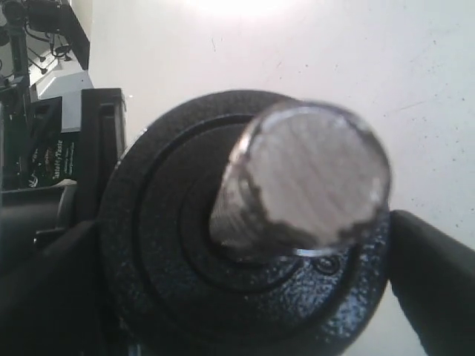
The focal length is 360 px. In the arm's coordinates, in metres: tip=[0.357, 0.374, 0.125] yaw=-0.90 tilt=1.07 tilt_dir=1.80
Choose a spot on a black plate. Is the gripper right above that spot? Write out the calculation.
Black plate: at (186, 297)
Going straight down, the gripper lands at: (438, 234)
Error right in the image: about 0.015 m (measured parallel to the ground, though from here the point appears left of the landing spot)
Error up in the image: about -0.003 m
Image right, in the arm's axes = (cos(yaw), sin(yaw)) = (cos(-0.90), sin(-0.90)) = (0.622, -0.783)
Image up, in the arm's axes = (-sin(yaw), cos(yaw)) = (0.783, 0.622)
Move = error right * image right + error up * image up = 0.015 * (0.622, -0.783) + (-0.003) * (0.783, 0.622) = (0.007, -0.014) m
Target = tip + move = (0.357, 0.374) + (0.007, -0.014) = (0.364, 0.360) m
Length of the move = sqrt(0.007^2 + (-0.014)^2) = 0.016 m
Lined up (within 0.02 m)? 0.016 < 0.02, so yes
